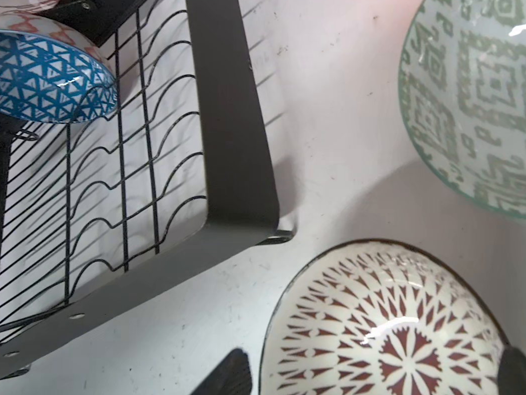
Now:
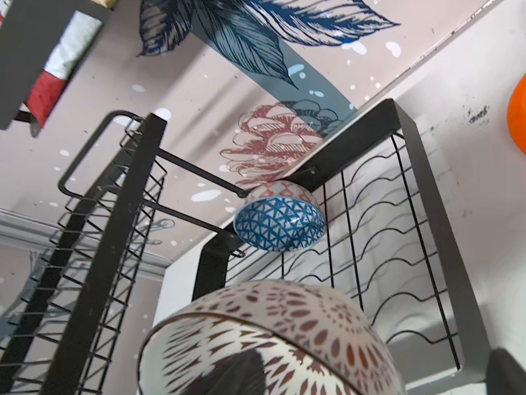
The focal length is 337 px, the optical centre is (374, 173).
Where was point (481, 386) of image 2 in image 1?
[279, 248]
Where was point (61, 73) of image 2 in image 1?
out of view
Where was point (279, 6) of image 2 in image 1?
out of view
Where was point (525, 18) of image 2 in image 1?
out of view
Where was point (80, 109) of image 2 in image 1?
out of view
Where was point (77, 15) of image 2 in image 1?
out of view
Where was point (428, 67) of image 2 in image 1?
out of view
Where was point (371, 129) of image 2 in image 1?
out of view
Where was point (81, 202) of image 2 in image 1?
out of view
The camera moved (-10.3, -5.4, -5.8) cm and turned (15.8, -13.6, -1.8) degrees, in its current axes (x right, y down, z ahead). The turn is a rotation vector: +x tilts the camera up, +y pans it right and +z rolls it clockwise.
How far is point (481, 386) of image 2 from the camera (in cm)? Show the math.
In image 1: (279, 248)
Lens distortion: small, but non-square pixels can throw off triangulation
Estimated depth ≈ 28.2 cm
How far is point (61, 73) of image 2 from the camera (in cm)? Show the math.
In image 1: out of view, so can't triangulate
Estimated depth ≈ 32.4 cm
